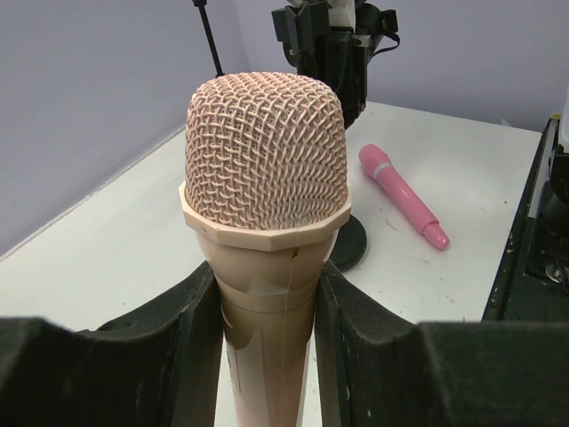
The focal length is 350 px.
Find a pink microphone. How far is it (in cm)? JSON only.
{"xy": [402, 197], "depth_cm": 54.0}
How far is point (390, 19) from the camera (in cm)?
42.4
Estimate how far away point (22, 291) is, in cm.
54.6
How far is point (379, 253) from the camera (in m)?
0.50
